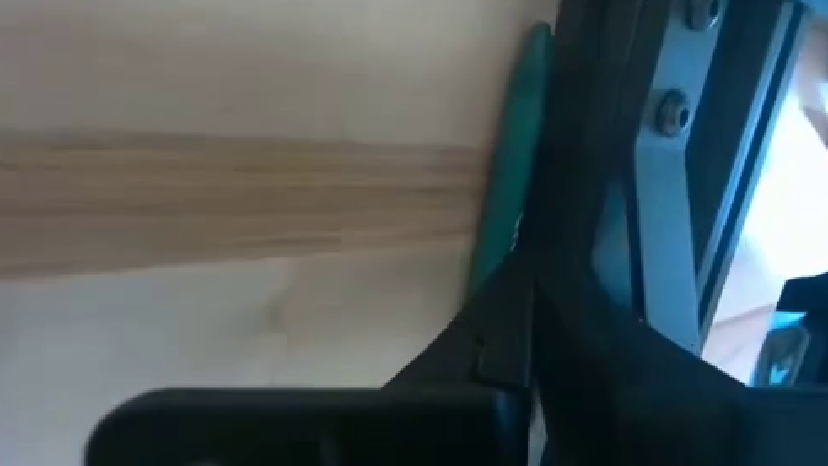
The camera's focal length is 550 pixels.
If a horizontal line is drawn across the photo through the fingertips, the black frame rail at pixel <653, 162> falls above it.
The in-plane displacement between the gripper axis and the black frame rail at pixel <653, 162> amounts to 2.4 cm right and 2.1 cm up.
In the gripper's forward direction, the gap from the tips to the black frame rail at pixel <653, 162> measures 0.6 cm.
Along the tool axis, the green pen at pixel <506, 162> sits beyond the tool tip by 1.2 cm.
